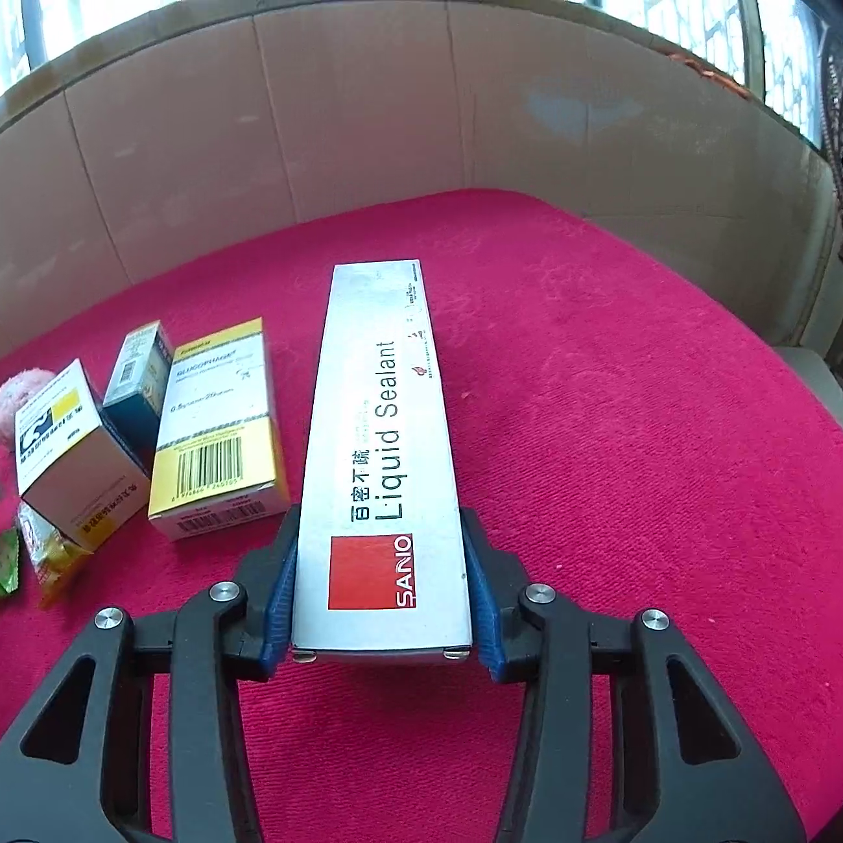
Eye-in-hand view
From the viewpoint of this photo, the long silver Liquid Sealant box is 9 centimeters away.
The span of the long silver Liquid Sealant box from edge to edge is 4 centimeters.
